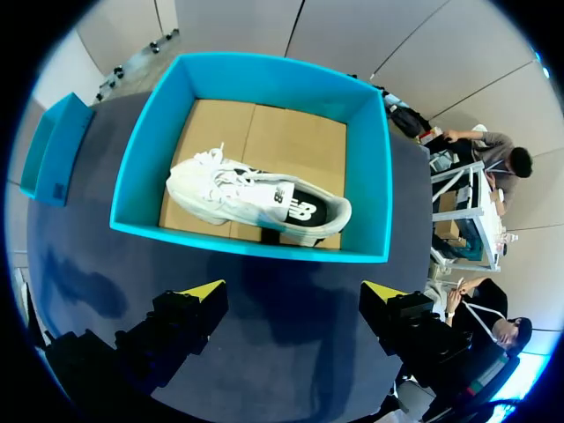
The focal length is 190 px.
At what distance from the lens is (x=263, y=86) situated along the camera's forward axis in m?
0.288

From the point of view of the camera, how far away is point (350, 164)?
0.354 m

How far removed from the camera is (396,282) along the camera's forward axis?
388mm

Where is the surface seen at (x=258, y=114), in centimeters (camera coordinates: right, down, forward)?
(-7.4, -21.4, 34.0)

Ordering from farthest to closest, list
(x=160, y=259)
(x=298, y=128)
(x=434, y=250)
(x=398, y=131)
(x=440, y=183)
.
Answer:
(x=398, y=131)
(x=434, y=250)
(x=440, y=183)
(x=298, y=128)
(x=160, y=259)

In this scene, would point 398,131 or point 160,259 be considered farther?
point 398,131

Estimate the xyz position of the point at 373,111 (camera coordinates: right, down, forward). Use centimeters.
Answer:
(14.3, -19.1, 27.5)

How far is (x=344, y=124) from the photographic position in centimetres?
38.4

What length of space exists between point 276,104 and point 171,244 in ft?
1.152

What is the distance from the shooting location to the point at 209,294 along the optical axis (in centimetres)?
8.3

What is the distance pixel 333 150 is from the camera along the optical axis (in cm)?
37.2

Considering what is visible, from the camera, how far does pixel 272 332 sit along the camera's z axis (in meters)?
0.314

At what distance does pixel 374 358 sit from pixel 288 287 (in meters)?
0.342

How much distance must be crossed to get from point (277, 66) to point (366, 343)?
61.4 cm

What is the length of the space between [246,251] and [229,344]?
25.6cm

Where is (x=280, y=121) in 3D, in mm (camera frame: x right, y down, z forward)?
(-28, -199, 350)

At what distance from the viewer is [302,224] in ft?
0.965

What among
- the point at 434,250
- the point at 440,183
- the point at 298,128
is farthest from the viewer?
the point at 434,250

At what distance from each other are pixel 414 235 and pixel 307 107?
410mm

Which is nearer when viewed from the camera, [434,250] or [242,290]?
[242,290]

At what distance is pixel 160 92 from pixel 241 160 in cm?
20.2

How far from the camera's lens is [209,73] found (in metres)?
0.239

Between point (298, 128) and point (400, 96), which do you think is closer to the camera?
point (298, 128)
